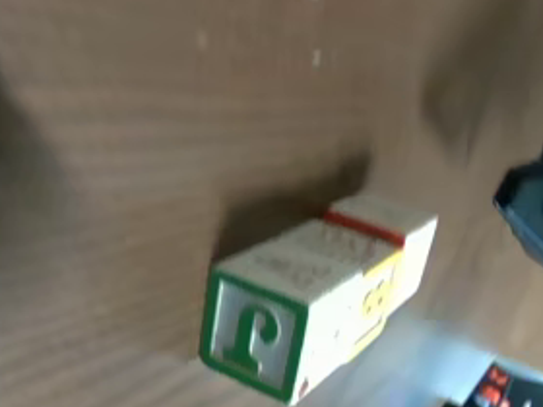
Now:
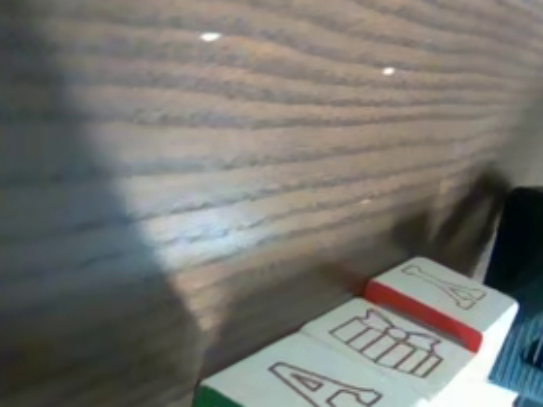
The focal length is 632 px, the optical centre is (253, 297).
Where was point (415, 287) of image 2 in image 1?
[358, 211]
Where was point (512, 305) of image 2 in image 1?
[427, 225]
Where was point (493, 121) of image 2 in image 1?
[411, 97]
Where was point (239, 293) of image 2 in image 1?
[229, 205]
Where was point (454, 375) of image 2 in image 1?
[379, 263]
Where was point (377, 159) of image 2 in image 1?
[317, 120]
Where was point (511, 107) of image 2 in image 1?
[425, 86]
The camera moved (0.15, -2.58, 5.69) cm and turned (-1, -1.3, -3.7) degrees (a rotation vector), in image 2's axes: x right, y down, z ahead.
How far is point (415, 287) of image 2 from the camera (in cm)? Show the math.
In image 1: (358, 211)
Lens distortion: small
Corrected for the turn = (358, 211) rotated by (1, 1.3, 3.7) degrees = (379, 207)
Disparity in y = 207 - 287 = -80 px
Pixels from centre = 207 - 297 = -90 px
Depth = (focal length * move down - pixels from centre * move ahead) / disparity = (632 * (-2.58) - (-90) * 5.69) / (-80) = (-1630.56 - (-512.1)) / (-80) = -1118.46 / (-80) = 14.0 cm
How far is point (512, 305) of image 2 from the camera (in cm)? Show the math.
In image 1: (427, 225)
Lens distortion: small
Corrected for the turn = (427, 225) rotated by (1, 1.3, 3.7) degrees = (448, 225)
Disparity in y = 225 - 305 = -80 px
Pixels from centre = 225 - 297 = -72 px
Depth = (focal length * move down - pixels from centre * move ahead) / disparity = (632 * (-2.58) - (-72) * 5.69) / (-80) = (-1630.56 - (-409.68)) / (-80) = -1220.88 / (-80) = 15.3 cm
